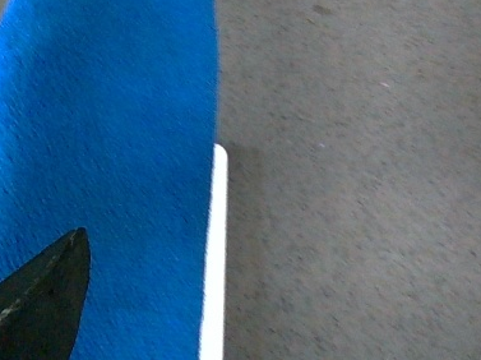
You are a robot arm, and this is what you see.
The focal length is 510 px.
(1) Is the gripper going to be short of the blue terry towel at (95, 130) even after moving 29 cm in the direction it points?
Solution: nope
(2) What's the lateral misalignment of the blue terry towel relative to the jaws (centimetres)?
Solution: left 7.4
